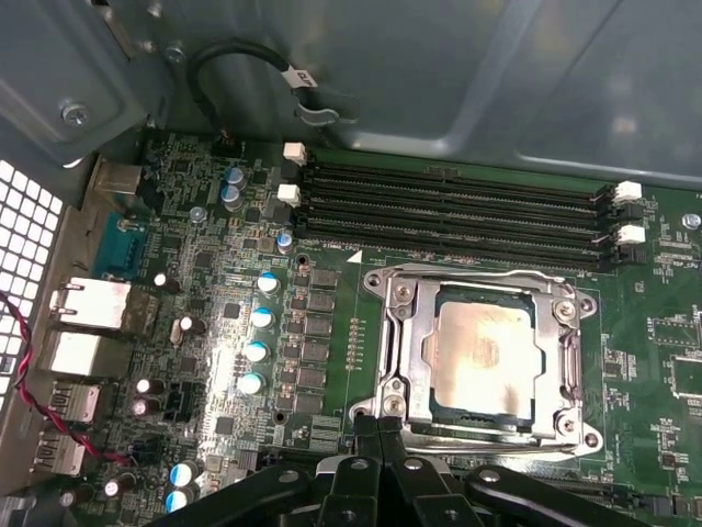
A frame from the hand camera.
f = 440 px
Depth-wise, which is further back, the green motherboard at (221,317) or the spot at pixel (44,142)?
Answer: The green motherboard at (221,317)
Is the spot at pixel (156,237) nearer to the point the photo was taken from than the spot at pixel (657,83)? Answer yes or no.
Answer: No
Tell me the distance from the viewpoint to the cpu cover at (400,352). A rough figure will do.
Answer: Approximately 18 centimeters
